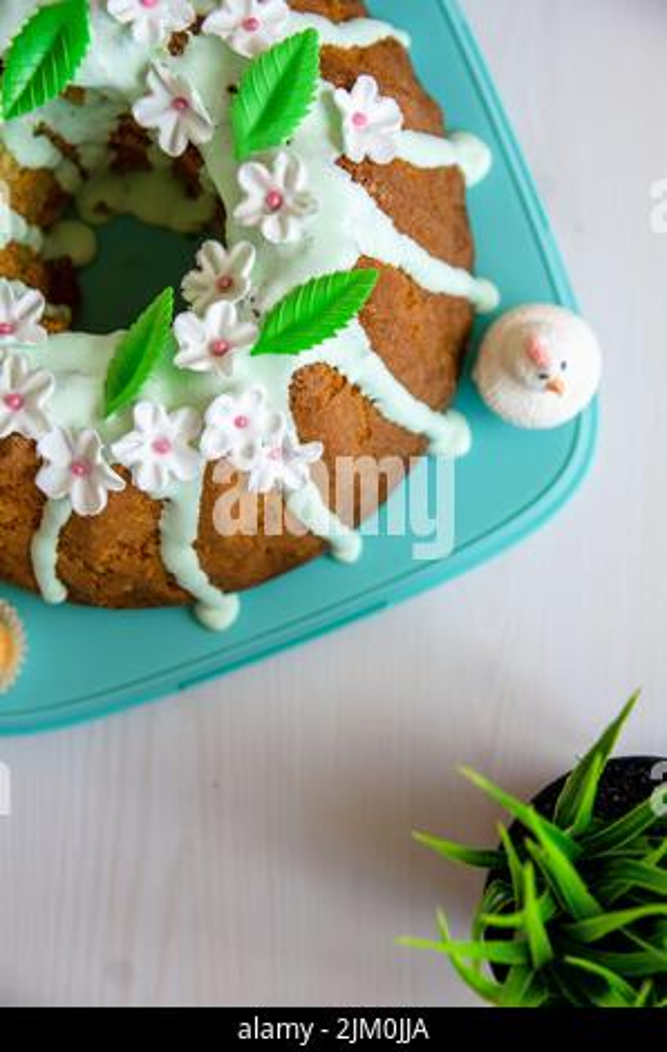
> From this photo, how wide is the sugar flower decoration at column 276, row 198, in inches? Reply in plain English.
The physical width of the sugar flower decoration at column 276, row 198 comes out to 1.1 inches.
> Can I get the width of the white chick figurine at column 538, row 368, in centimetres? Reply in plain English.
The real-world width of the white chick figurine at column 538, row 368 is close to 4.2 centimetres.
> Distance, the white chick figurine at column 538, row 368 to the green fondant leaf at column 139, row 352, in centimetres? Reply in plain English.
Measured in 3D, the distance from the white chick figurine at column 538, row 368 to the green fondant leaf at column 139, row 352 is 13.8 centimetres.
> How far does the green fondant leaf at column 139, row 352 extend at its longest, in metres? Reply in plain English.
At its longest, the green fondant leaf at column 139, row 352 measures roughly 0.044 metres.
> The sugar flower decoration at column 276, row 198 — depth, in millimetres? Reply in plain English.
Seen from the camera, the sugar flower decoration at column 276, row 198 lies at a depth of 664 millimetres.
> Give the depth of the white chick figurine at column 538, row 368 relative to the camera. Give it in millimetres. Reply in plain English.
The estimated depth of the white chick figurine at column 538, row 368 from the camera is 708 millimetres.
